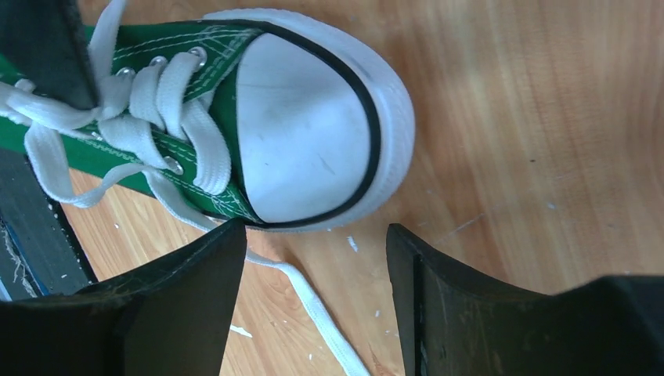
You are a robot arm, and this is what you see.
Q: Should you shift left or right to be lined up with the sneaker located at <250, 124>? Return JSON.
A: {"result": "left"}
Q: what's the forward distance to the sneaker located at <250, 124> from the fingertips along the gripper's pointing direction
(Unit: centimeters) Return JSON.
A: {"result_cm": 0.6}
